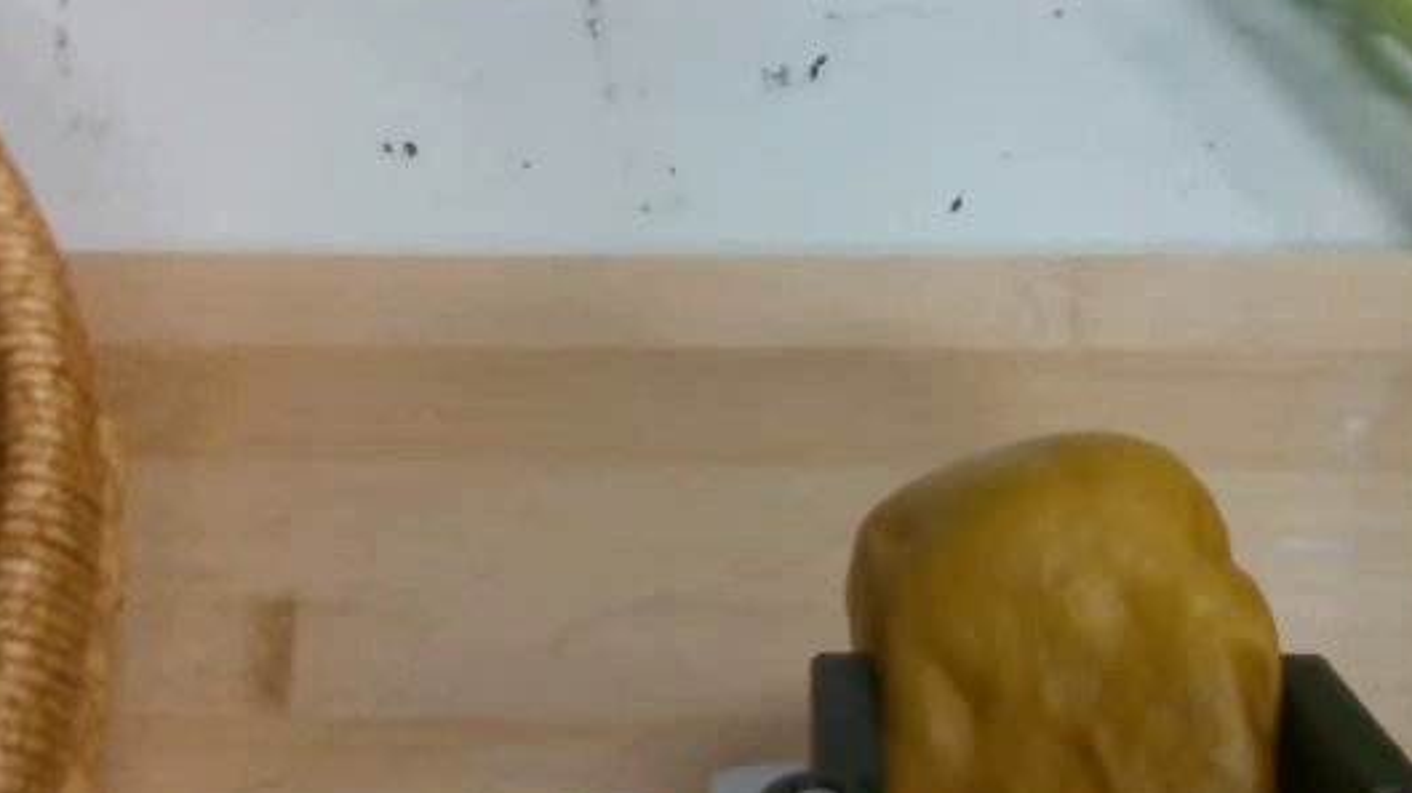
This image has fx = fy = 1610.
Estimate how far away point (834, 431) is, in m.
0.302
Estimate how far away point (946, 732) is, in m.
0.164
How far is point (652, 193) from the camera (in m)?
0.338
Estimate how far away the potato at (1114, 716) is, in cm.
16.6
